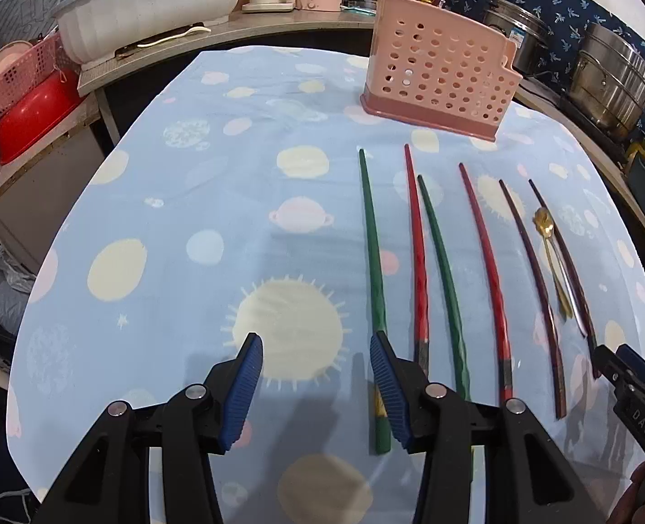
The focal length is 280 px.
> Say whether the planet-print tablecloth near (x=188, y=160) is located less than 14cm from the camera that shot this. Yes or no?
No
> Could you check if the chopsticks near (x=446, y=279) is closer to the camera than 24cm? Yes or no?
Yes
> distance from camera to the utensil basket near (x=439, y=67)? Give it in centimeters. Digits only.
22.4
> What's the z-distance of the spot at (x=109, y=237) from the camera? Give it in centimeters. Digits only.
17.1
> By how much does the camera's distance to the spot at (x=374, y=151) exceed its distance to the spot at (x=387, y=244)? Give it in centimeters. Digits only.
5.7
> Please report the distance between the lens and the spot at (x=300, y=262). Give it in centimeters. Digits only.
17.6
